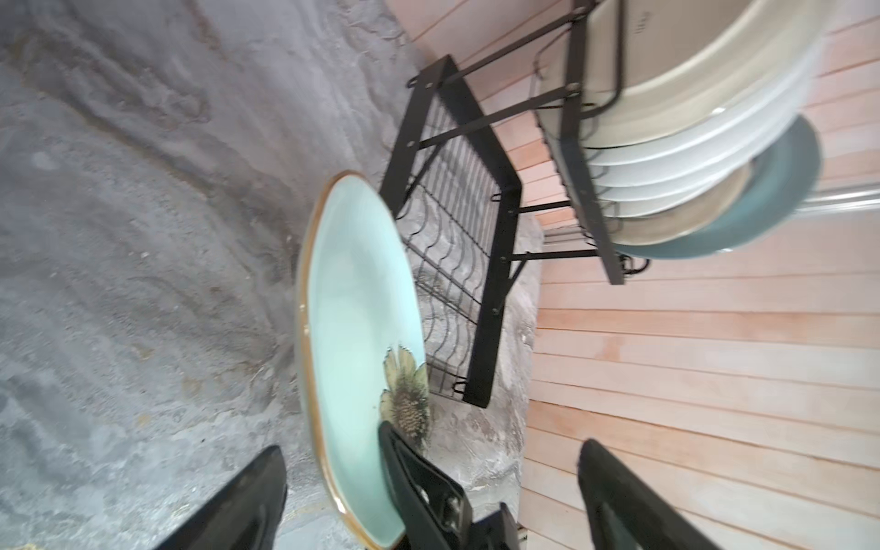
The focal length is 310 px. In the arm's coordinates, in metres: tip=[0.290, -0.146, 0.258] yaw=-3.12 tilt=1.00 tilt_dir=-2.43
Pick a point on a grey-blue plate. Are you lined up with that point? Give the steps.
Grey-blue plate: at (786, 167)
Where the gripper would land if lowered straight down: (314, 419)
Offset right in the picture: about 0.366 m
Offset up in the picture: about 0.176 m
Picture right, in the arm's axes = (cos(yaw), sin(yaw)) = (cos(-3.12), sin(-3.12)) = (-1.000, -0.022)
Picture up, in the arm's axes = (-sin(yaw), cos(yaw)) = (0.022, -1.000)
Move = offset right * picture right + offset up * picture up = 0.366 * (-1.000, -0.022) + 0.176 * (0.022, -1.000) = (-0.362, -0.184) m
Goal = tip + move = (0.290, -0.146) + (-0.362, -0.184) = (-0.072, -0.330) m
Length of the move = sqrt((-0.362)^2 + (-0.184)^2) = 0.406 m
Lined up (within 0.02 m)? 0.406 >= 0.02, so no
